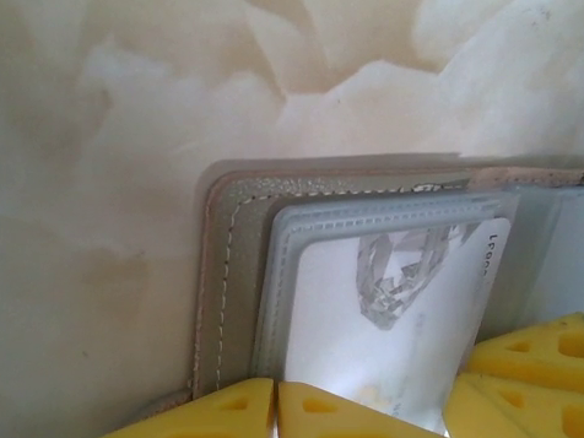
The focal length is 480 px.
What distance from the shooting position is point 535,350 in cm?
12.0

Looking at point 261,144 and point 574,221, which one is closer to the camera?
point 261,144

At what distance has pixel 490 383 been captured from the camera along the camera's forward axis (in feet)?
0.369

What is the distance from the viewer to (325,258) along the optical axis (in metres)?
0.086

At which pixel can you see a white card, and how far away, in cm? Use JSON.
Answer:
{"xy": [379, 311], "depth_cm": 9.8}

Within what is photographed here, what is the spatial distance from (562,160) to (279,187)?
8.9cm

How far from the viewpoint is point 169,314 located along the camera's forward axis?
8.0cm

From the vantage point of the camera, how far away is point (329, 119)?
8.3 cm

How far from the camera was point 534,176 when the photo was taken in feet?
0.392

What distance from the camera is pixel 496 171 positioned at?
0.367ft

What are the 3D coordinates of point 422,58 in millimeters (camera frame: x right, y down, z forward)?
(24, -29, 89)

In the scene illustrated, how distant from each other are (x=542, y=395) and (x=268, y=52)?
3.66 inches

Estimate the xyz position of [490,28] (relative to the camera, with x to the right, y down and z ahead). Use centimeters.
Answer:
(3.9, -3.7, 9.5)

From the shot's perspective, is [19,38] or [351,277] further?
[351,277]

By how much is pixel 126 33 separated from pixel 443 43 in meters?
0.058

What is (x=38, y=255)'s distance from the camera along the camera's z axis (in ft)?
0.212

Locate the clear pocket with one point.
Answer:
[293,230]

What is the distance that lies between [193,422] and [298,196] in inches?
1.55

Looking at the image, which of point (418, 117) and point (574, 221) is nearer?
point (418, 117)
